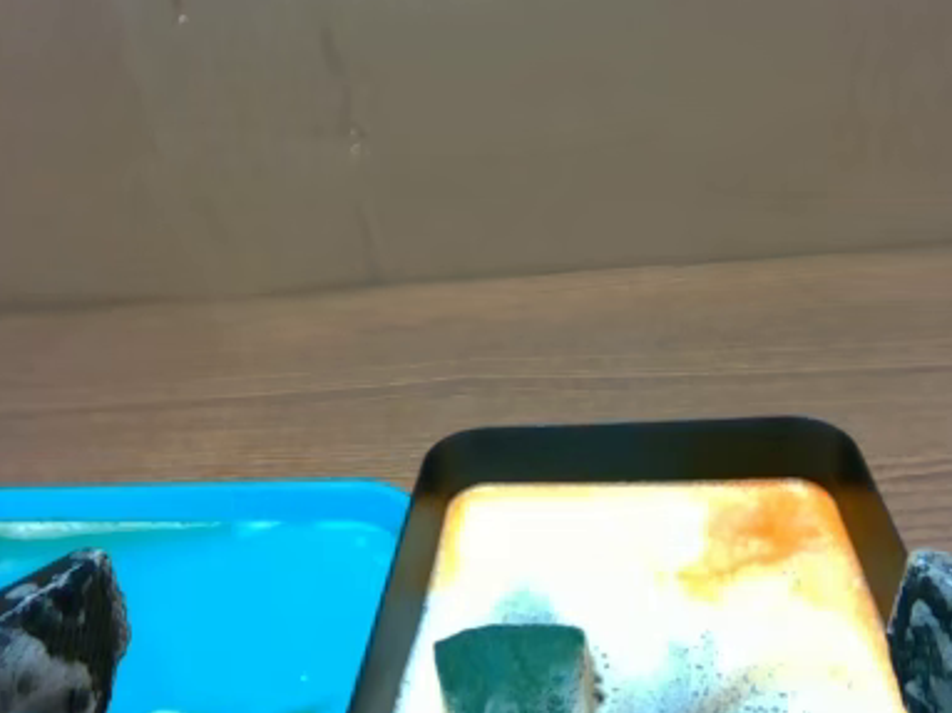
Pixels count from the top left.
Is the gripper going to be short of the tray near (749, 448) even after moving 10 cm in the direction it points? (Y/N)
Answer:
Y
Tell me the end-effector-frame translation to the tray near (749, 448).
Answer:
right 11.1 cm / down 14.2 cm / forward 23.5 cm
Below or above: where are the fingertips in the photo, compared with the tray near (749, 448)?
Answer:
below
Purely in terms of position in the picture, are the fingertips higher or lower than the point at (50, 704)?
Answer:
higher
